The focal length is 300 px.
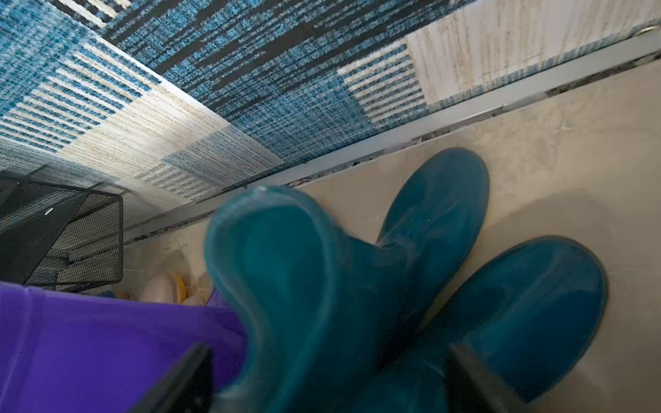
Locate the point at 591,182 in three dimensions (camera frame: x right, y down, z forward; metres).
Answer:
(0.232, -0.020, 0.268)

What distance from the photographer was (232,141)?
1.265ft

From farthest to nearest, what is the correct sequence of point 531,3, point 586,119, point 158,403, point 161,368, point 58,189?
point 58,189 > point 586,119 > point 531,3 > point 161,368 > point 158,403

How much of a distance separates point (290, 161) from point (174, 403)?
0.39 m

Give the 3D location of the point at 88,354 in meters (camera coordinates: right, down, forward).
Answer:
(-0.129, 0.073, 0.164)

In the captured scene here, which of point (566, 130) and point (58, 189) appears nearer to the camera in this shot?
point (566, 130)

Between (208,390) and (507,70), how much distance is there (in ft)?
1.23

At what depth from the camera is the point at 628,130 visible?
0.26m

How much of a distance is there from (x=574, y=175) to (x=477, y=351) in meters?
0.18

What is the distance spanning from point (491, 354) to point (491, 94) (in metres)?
0.26

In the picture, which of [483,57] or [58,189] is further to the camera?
[58,189]

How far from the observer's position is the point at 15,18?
21.1 centimetres

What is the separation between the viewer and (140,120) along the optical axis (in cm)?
33.2

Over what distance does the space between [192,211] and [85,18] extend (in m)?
0.34

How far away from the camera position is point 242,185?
1.607ft

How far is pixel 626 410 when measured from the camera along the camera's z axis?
0.757ft

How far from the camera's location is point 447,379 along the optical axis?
0.10 meters

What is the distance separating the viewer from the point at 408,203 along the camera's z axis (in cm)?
29.9

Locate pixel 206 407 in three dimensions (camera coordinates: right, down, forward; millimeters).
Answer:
(-37, 56, 92)

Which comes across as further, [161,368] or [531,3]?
[531,3]

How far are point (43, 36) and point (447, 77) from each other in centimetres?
36.2

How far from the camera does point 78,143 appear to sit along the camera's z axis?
355 mm

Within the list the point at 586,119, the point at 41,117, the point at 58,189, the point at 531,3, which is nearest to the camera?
the point at 531,3
